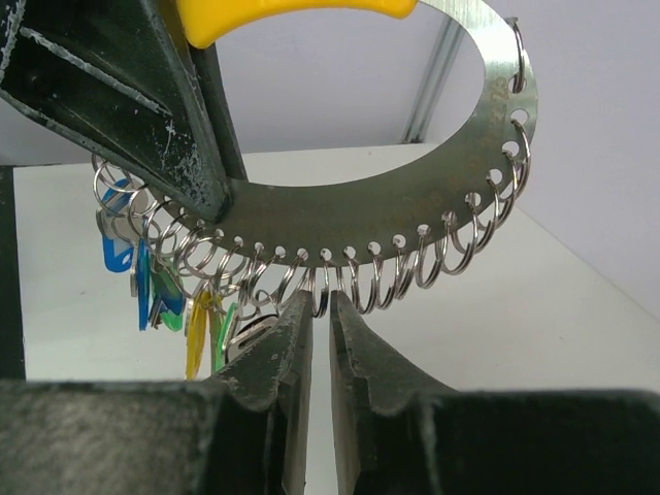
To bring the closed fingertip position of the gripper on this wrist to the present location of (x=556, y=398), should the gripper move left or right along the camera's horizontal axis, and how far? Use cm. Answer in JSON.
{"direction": "right", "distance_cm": 2.1}

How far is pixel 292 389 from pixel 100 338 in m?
0.373

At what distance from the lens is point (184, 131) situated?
0.456 ft

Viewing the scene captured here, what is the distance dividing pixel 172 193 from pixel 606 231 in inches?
25.20

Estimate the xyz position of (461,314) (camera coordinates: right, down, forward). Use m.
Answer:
(0.151, 0.077, 0.512)

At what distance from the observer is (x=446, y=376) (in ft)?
1.437

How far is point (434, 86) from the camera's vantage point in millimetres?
839

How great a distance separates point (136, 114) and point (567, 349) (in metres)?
0.517

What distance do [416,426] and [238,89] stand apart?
704 millimetres

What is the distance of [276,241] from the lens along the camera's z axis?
14.5 cm

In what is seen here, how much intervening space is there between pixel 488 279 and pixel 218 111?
48.9cm

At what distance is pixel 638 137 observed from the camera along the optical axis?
562 millimetres

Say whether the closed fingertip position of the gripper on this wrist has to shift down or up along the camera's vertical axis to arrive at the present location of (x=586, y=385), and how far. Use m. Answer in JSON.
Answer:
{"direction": "down", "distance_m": 0.129}

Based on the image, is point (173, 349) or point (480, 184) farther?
point (173, 349)

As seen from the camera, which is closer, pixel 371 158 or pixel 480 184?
pixel 480 184

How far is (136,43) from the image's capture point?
0.133 meters

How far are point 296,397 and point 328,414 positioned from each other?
0.332 m

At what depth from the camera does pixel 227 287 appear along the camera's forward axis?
154mm

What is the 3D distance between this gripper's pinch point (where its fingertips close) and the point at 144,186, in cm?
7.2

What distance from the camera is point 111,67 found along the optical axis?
137 millimetres

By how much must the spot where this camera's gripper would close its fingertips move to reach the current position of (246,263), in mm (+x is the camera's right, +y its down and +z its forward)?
(-26, -12, 5)

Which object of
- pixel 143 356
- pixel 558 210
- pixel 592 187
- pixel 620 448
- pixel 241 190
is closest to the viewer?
pixel 620 448

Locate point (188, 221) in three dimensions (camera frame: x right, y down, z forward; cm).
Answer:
(-4.9, -0.9, 15.3)

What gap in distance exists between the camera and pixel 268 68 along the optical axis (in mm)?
676

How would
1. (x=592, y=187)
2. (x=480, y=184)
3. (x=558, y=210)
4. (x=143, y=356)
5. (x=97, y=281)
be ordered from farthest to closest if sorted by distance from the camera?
1. (x=558, y=210)
2. (x=592, y=187)
3. (x=97, y=281)
4. (x=143, y=356)
5. (x=480, y=184)

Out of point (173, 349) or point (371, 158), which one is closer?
point (173, 349)

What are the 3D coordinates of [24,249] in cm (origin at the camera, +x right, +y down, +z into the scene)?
(-30.9, 0.2, 44.1)
